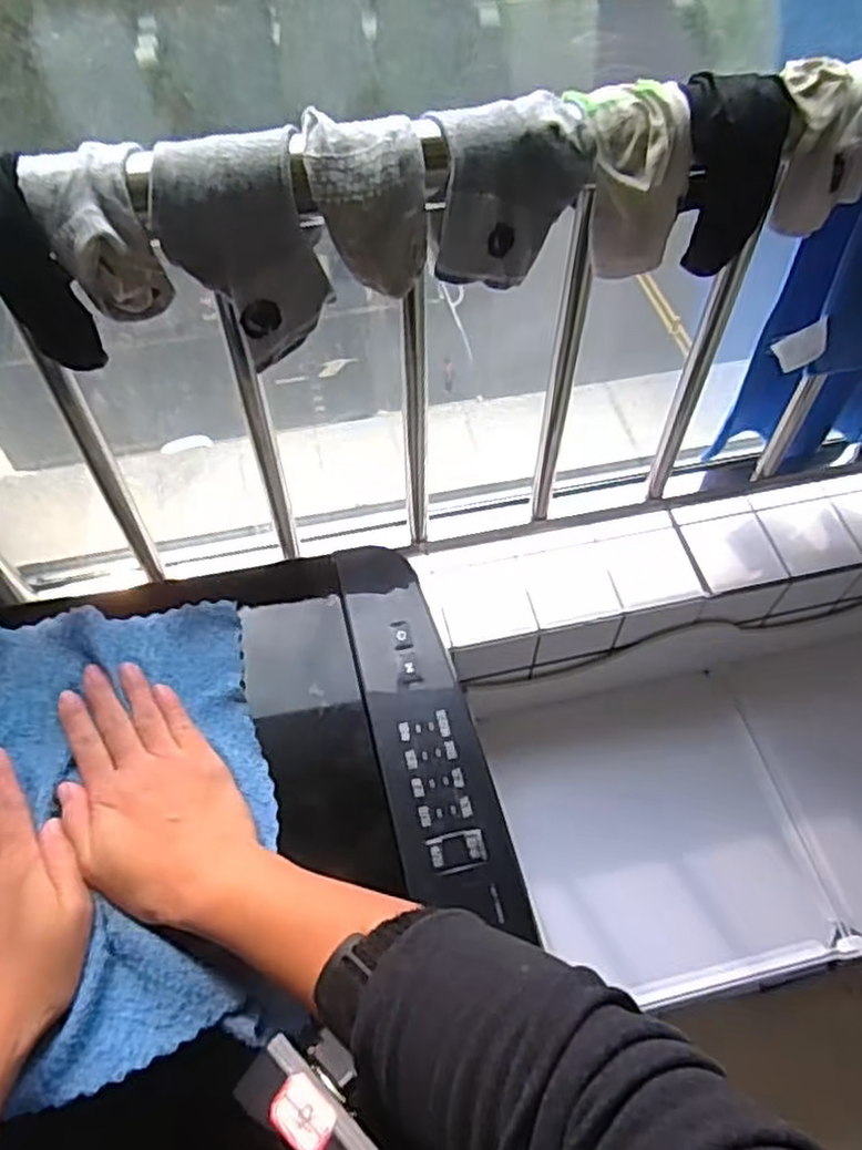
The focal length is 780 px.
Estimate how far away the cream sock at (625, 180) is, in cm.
51.0
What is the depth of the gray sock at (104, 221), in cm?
46.1
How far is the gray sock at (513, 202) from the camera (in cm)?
49.1
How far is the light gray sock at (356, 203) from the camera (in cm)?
47.9
